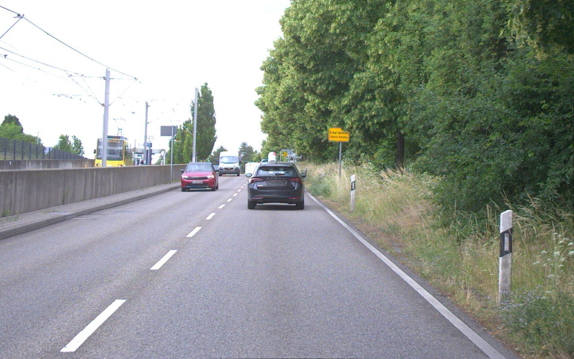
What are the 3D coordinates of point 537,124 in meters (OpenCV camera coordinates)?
(3.84, -0.78, 15.57)

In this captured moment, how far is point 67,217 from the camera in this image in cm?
2448

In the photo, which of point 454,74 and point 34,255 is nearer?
point 34,255

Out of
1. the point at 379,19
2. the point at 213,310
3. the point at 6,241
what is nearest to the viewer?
the point at 213,310

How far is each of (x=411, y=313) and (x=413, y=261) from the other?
548 centimetres

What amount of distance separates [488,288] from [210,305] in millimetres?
3947

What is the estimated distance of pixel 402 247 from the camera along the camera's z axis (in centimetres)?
1881

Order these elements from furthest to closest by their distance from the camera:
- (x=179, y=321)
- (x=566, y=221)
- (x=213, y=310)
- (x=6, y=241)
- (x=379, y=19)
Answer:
(x=379, y=19), (x=6, y=241), (x=566, y=221), (x=213, y=310), (x=179, y=321)

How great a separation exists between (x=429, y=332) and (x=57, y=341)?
3317 millimetres

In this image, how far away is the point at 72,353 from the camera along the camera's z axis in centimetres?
818

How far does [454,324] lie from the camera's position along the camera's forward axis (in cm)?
990

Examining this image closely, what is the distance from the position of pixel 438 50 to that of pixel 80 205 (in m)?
13.9

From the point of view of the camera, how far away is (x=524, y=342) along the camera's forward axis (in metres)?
8.35

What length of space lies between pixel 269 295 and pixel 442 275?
2915 millimetres

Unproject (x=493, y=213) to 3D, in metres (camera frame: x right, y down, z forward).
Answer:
(3.21, 0.58, 15.80)

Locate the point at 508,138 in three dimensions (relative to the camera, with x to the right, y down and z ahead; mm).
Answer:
(3381, -559, 15513)

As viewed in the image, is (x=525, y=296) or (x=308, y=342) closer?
(x=308, y=342)

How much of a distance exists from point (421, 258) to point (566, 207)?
7.84 feet

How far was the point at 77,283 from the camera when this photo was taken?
12.7m

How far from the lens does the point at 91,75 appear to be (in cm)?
6580

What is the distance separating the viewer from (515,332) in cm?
920

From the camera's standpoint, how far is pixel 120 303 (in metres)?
10.9

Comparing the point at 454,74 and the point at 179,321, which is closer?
the point at 179,321
